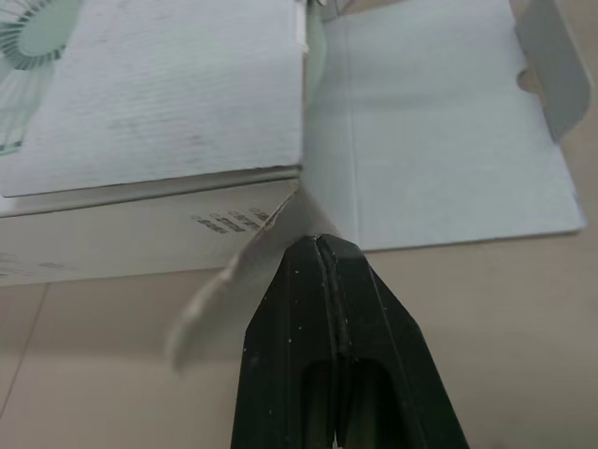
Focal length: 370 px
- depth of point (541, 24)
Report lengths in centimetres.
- 17.0 cm
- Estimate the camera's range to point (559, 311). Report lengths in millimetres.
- 121 mm
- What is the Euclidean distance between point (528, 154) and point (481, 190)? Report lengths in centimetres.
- 2.4 cm
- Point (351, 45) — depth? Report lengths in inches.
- 7.7 in
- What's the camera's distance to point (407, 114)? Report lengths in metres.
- 0.169 m
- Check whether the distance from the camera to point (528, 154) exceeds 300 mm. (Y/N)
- N
